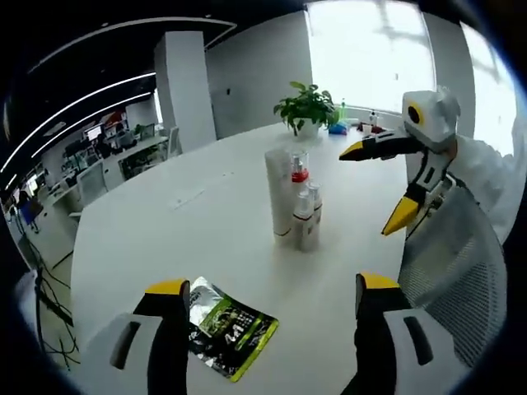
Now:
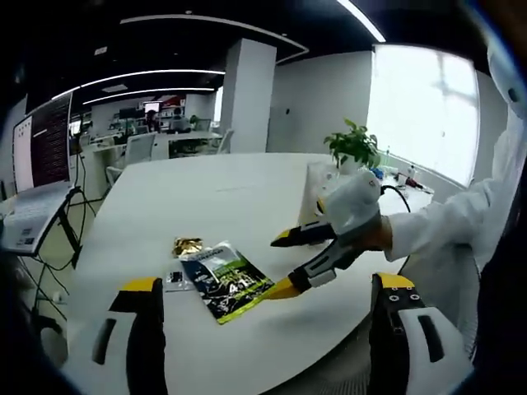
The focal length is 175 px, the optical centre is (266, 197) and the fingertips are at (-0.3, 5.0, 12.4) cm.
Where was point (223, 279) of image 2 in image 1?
[214, 331]
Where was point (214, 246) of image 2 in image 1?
[190, 290]
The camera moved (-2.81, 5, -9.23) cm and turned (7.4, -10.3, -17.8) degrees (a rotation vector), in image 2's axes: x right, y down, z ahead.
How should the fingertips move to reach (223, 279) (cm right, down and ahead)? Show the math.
Match in image 1: (214, 331)
Lens distortion: too large to triangulate
Depth by eye ≈ 27.6 cm
Right of the camera ≈ -7.7 cm
Down from the camera ≈ 14.4 cm
Offset = (right, down, depth) - fingertips = (-7.7, 14.4, 27.6) - (-0.3, 5.0, 12.4) = (-7.4, 9.4, 15.2) cm
Is that point where the fingertips would close? no
